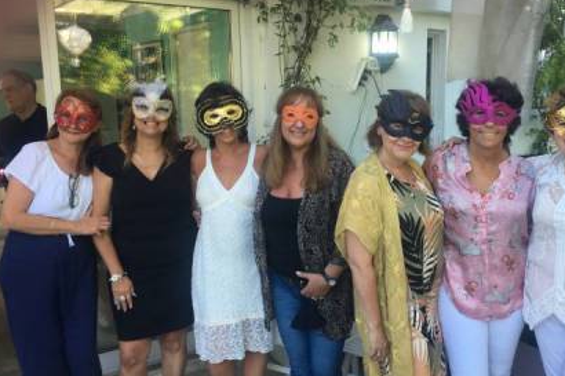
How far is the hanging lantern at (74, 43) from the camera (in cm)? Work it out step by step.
Opposite edges: (59, 28), (79, 66)
Physical size ≈ 25.1 cm
Size in pixels = √((79 − 59)² + (66 − 28)²) = 43 px
Focal length ≈ 600 px
Distance from the camera = focal length × physical size / size in pixels = 600 × 25.1 / 43 = 350.2 cm
